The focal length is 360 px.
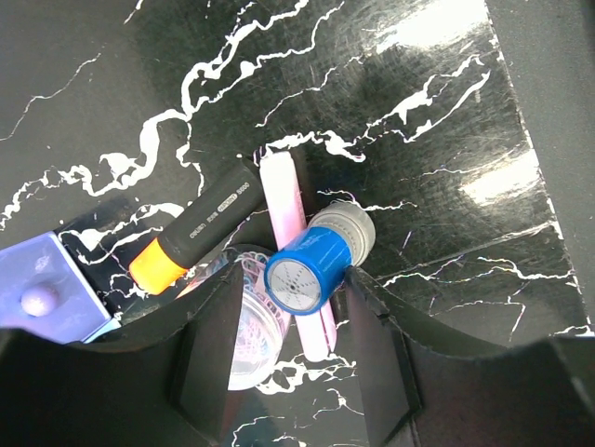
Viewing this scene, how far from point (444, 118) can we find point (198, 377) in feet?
0.48

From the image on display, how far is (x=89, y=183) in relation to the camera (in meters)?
0.22

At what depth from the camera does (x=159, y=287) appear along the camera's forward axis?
0.22 m

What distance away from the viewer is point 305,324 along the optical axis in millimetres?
195

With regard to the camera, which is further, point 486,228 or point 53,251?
point 53,251

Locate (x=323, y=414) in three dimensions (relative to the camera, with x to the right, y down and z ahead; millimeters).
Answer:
(17, 130, 250)

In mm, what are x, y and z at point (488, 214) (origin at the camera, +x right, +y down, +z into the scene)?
(92, -6, 174)

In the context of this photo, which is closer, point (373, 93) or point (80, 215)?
point (373, 93)

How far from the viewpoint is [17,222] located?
25.1 centimetres

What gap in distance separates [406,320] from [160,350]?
5.7 centimetres

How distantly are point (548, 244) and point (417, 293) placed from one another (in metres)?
0.07

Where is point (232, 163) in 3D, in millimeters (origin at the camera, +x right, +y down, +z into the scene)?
(-35, -34, 195)

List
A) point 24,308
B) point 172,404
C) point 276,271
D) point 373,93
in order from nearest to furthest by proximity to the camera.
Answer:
1. point 172,404
2. point 276,271
3. point 373,93
4. point 24,308

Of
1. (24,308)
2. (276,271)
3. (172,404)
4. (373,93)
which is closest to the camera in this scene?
(172,404)

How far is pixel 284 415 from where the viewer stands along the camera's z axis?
260mm

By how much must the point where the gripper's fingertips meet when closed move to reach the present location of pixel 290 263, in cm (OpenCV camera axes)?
(-0.1, -0.5, -0.8)

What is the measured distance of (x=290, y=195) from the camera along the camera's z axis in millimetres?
175

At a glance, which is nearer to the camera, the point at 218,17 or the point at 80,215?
the point at 218,17

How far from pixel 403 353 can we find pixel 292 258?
2.79 inches

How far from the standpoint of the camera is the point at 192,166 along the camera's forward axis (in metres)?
0.20

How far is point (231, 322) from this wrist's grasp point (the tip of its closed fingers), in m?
0.03

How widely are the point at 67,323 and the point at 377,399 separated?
0.22m

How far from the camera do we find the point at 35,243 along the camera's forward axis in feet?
0.76

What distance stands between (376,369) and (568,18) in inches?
6.22

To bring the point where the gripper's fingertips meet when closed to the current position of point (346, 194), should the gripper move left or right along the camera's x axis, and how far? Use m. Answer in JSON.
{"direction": "right", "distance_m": 0.026}

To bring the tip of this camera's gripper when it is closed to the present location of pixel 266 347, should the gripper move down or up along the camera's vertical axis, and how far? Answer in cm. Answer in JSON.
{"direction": "down", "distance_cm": 3.7}

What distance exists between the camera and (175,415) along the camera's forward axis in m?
0.07
